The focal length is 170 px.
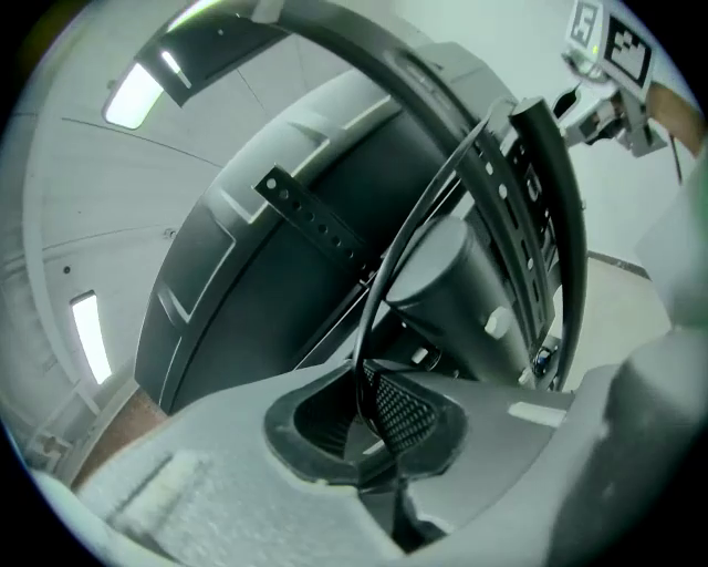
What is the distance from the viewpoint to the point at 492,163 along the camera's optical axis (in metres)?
0.099

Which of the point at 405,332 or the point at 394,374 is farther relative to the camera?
the point at 405,332

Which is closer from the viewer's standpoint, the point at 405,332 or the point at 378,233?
the point at 405,332

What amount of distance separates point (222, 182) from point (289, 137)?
99 mm

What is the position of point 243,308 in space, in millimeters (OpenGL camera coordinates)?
(-126, -32, -166)

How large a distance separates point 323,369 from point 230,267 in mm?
153

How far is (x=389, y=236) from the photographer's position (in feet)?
0.613

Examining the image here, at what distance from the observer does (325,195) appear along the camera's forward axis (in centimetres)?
16.9

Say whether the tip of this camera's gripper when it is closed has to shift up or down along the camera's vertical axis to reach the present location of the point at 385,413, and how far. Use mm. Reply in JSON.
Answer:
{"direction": "down", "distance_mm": 25}

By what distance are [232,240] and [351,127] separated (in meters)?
0.192

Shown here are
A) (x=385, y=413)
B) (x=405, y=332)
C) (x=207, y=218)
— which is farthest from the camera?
(x=207, y=218)

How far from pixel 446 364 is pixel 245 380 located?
0.771 ft

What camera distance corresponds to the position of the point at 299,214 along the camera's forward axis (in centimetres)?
13.3

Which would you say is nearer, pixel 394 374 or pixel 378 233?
pixel 394 374

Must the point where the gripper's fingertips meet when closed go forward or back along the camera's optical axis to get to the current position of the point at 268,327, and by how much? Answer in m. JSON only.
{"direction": "forward", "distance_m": 0.061}

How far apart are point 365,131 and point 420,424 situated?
10.55 inches

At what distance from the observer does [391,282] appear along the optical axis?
9.1 centimetres

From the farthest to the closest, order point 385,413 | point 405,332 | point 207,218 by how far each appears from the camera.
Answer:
point 207,218
point 405,332
point 385,413

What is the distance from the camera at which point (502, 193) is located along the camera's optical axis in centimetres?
10.7

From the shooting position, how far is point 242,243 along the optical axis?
0.158 metres

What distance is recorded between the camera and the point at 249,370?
0.568ft

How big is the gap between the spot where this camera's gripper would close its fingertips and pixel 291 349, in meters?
0.111

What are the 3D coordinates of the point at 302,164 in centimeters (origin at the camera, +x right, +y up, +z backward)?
(-6.0, 12.9, -16.0)

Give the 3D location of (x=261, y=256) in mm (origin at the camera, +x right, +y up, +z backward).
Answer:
(-100, 25, -162)

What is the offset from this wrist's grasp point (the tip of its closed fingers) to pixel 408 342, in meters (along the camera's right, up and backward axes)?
(0.030, 0.008, -0.004)

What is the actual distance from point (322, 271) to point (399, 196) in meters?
0.124

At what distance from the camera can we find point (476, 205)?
0.351 feet
